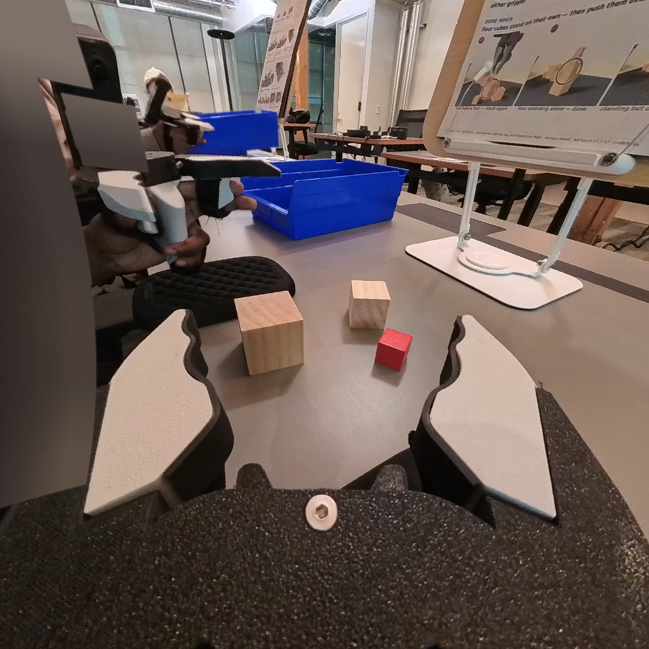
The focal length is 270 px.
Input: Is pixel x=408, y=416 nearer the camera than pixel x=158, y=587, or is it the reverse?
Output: Pixel x=158, y=587
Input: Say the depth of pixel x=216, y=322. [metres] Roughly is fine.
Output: 0.30 metres
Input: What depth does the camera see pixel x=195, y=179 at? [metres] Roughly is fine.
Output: 0.28 metres
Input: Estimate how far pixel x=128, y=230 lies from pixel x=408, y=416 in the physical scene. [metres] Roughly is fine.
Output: 0.29 metres
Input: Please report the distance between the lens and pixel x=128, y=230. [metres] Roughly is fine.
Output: 0.25 metres
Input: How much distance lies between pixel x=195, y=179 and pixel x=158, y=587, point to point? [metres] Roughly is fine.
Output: 0.32 metres
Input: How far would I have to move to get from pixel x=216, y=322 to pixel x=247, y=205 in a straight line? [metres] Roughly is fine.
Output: 0.14 metres
